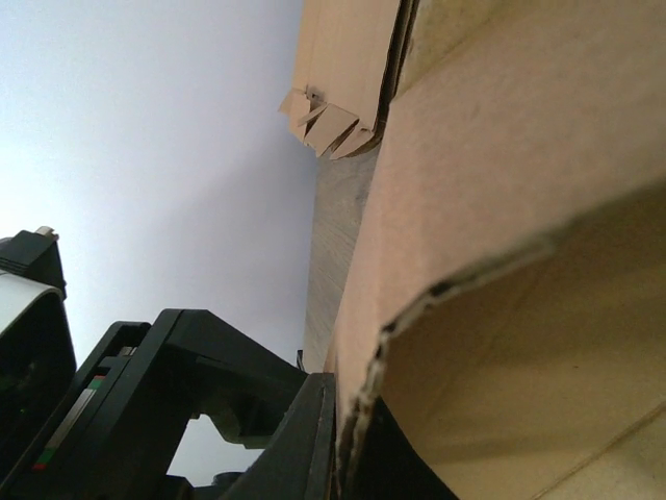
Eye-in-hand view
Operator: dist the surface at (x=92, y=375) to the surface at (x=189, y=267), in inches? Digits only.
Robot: 20.6
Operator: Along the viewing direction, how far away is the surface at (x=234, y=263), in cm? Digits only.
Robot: 65.2
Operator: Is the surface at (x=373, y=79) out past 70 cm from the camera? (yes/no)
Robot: No.
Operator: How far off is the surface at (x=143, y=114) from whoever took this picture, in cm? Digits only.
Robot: 57.4
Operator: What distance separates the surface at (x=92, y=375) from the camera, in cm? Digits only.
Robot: 13.3
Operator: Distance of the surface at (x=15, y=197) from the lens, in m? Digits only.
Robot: 0.558
